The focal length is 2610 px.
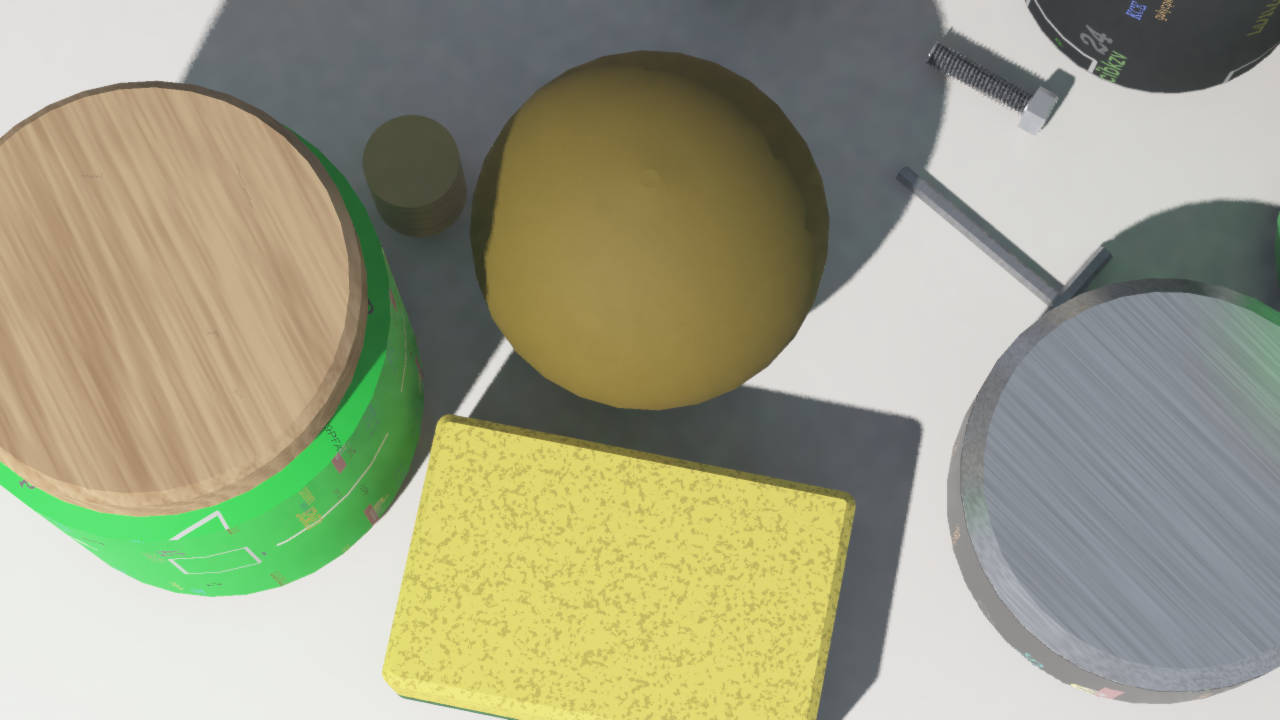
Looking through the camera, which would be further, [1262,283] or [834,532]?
[1262,283]

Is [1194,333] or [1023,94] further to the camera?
[1023,94]

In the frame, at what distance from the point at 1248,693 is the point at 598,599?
0.140m

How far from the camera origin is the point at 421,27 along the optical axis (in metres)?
0.582

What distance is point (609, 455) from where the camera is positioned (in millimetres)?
531

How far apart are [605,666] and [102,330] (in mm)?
125

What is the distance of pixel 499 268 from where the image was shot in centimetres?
51.4

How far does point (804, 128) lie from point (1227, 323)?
10.5cm

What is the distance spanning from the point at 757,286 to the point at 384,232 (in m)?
0.104

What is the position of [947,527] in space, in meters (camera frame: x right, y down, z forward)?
(0.066, 0.036, 0.557)

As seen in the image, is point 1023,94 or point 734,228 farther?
point 1023,94

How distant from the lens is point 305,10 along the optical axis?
583 mm

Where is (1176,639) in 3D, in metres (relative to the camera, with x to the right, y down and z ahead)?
(0.106, 0.055, 0.516)

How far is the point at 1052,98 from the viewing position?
22.38 inches

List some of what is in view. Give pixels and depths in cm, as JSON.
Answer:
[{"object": "hex key", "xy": [1000, 251], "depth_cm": 56.7}, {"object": "bolt", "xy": [996, 88], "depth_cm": 57.1}]

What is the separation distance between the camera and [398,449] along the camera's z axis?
1.743 ft

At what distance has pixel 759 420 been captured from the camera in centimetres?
56.2

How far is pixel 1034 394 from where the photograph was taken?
0.527 meters
